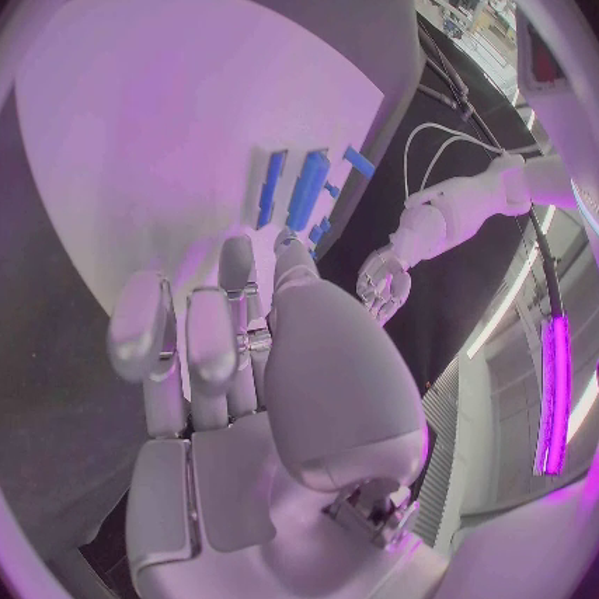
> How much distance separates the camera from the wide blue block at (307, 190), in inches? No need to be exact. Return JSON.
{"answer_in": 6}
> How far is the point at (295, 187) from me, looking through this camera, in inches? No need to be exact. Return JSON.
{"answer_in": 6}
> Depth of the point at (167, 234) from the viewer, in inches? No need to be exact. Return JSON.
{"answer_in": 4}
